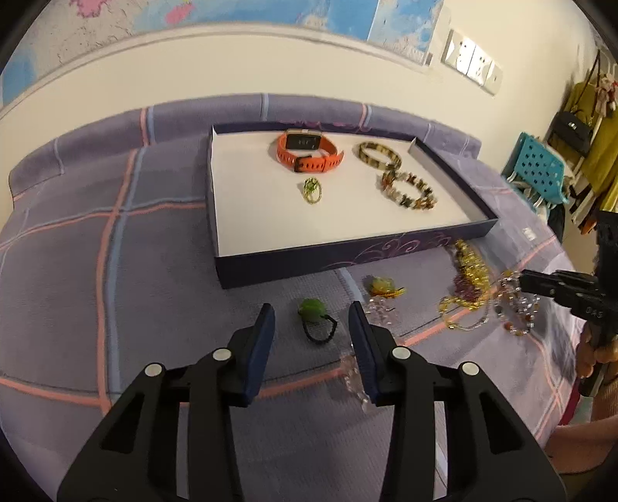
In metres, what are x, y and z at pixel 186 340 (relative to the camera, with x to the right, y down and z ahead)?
(-0.070, 0.051, 0.113)

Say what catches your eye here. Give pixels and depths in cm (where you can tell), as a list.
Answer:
- small yellow-green charm (382, 288): 15.4 cm
- small green-and-gold ring (311, 190)
- orange silicone watch band (309, 155)
- tortoiseshell bangle (378, 155)
- green-knobbed black hair tie (316, 321)
- brown-and-clear stone bead bracelet (409, 191)

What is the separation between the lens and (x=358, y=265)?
173 mm

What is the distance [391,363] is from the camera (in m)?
0.073

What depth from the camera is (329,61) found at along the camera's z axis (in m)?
0.277

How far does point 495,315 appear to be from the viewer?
0.164 m

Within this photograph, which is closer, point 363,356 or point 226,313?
point 363,356

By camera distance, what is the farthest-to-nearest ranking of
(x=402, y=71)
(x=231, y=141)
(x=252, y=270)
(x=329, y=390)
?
(x=402, y=71), (x=231, y=141), (x=252, y=270), (x=329, y=390)

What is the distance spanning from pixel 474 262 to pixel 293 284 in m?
0.177

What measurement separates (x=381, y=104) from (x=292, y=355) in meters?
0.424

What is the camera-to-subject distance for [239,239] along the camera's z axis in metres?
0.165

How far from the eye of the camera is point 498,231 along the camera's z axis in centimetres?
25.6

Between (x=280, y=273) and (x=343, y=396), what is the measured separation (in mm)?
82

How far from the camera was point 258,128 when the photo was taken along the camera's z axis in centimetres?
24.3

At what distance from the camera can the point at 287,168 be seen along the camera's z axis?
23.3 centimetres

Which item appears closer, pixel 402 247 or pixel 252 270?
pixel 252 270

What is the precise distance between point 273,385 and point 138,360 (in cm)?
7.9

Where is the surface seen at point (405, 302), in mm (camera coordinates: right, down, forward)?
(68, 38, 159)
